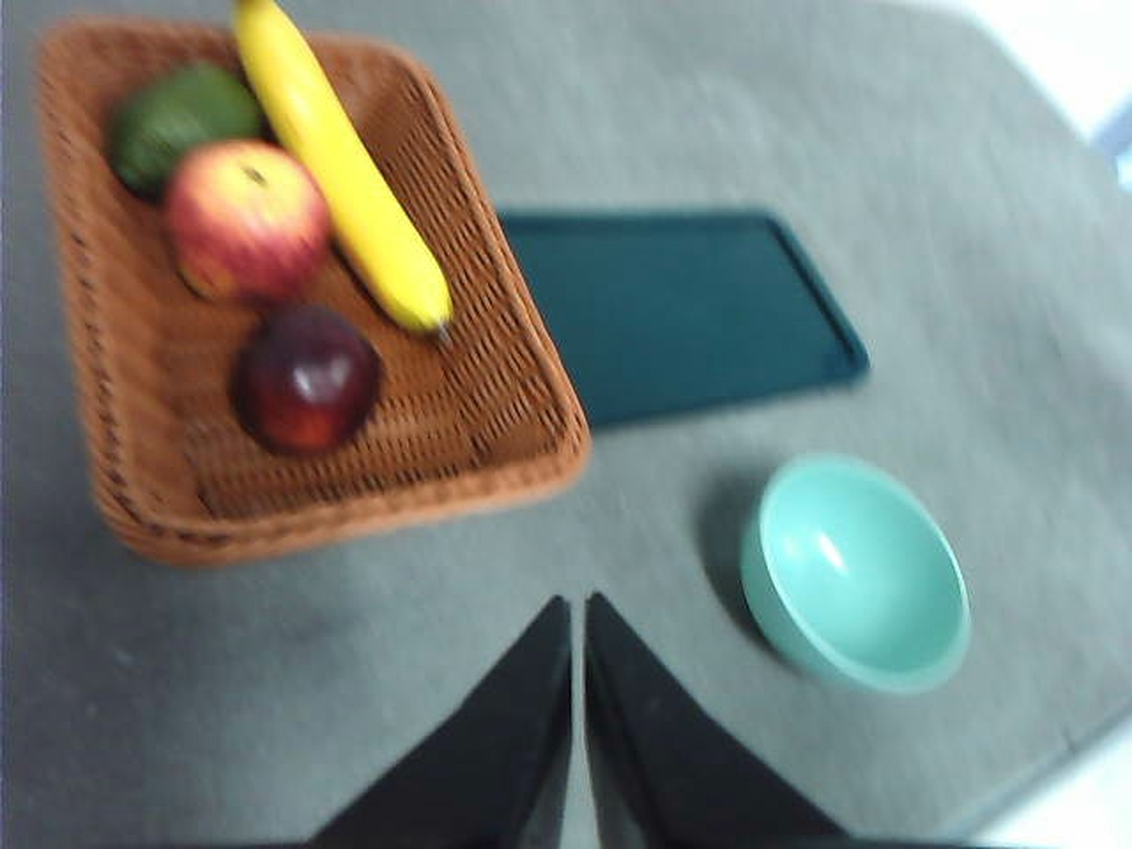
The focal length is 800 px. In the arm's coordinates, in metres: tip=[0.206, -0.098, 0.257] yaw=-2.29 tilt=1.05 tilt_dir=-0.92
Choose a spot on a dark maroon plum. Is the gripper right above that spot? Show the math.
Dark maroon plum: pixel (306, 377)
Where the gripper would land: below the image
Error right in the image ≈ -0.064 m
Error up in the image ≈ 0.164 m
Image right, in the arm's axes = (cos(yaw), sin(yaw)) = (cos(-2.29), sin(-2.29)) = (-0.659, -0.752)
Image up, in the arm's axes = (-sin(yaw), cos(yaw)) = (0.752, -0.659)
Move = error right × image right + error up × image up = -0.064 × (-0.659, -0.752) + 0.164 × (0.752, -0.659) = (0.166, -0.060) m
New position = tip + move = (0.206, -0.098) + (0.166, -0.060) = (0.372, -0.158) m
Length of the move = √(0.166² + (-0.060)²) = 0.177 m
Lined up (within 0.02 m)? 0.177 ≥ 0.02, so no
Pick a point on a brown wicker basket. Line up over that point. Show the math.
Brown wicker basket: pixel (512, 352)
Where the gripper would land: below the image
Error right in the image ≈ 0.024 m
Error up in the image ≈ 0.219 m
Image right, in the arm's axes = (cos(yaw), sin(yaw)) = (cos(-2.29), sin(-2.29)) = (-0.659, -0.752)
Image up, in the arm's axes = (-sin(yaw), cos(yaw)) = (0.752, -0.659)
Move = error right × image right + error up × image up = 0.024 × (-0.659, -0.752) + 0.219 × (0.752, -0.659) = (0.149, -0.162) m
New position = tip + move = (0.206, -0.098) + (0.149, -0.162) = (0.355, -0.260) m
Length of the move = √(0.149² + (-0.162)²) = 0.220 m
Lined up before moving (within 0.02 m)? 0.220 ≥ 0.02, so no
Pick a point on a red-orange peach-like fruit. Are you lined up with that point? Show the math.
Red-orange peach-like fruit: pixel (250, 214)
Where the gripper would land: below the image
Error right in the image ≈ -0.101 m
Error up in the image ≈ 0.234 m
Image right, in the arm's axes = (cos(yaw), sin(yaw)) = (cos(-2.29), sin(-2.29)) = (-0.659, -0.752)
Image up, in the arm's axes = (-sin(yaw), cos(yaw)) = (0.752, -0.659)
Move = error right × image right + error up × image up = -0.101 × (-0.659, -0.752) + 0.234 × (0.752, -0.659) = (0.243, -0.078) m
New position = tip + move = (0.206, -0.098) + (0.243, -0.078) = (0.449, -0.176) m
Length of the move = √(0.243² + (-0.078)²) = 0.255 m
Lined up (within 0.02 m)? 0.255 ≥ 0.02, so no
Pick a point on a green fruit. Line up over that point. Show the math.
Green fruit: pixel (183, 122)
Where the gripper would land: below the image
Error right in the image ≈ -0.145 m
Error up in the image ≈ 0.293 m
Image right, in the arm's axes = (cos(yaw), sin(yaw)) = (cos(-2.29), sin(-2.29)) = (-0.659, -0.752)
Image up, in the arm's axes = (-sin(yaw), cos(yaw)) = (0.752, -0.659)
Move = error right × image right + error up × image up = -0.145 × (-0.659, -0.752) + 0.293 × (0.752, -0.659) = (0.316, -0.084) m
New position = tip + move = (0.206, -0.098) + (0.316, -0.084) = (0.522, -0.182) m
Length of the move = √(0.316² + (-0.084)²) = 0.327 m
Lined up before moving (within 0.02 m)? 0.327 ≥ 0.02, so no
